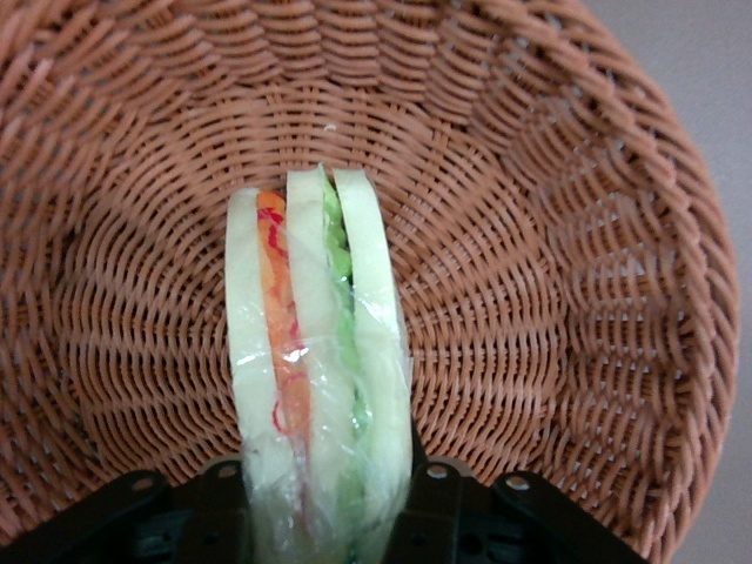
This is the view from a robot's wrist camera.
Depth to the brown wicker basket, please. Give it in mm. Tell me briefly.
It's 183 millimetres away.
